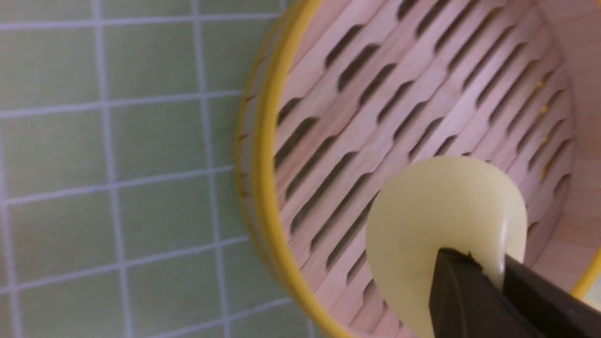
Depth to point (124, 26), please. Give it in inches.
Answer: 8.6
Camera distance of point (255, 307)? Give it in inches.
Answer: 9.6
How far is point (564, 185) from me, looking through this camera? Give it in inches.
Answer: 10.4
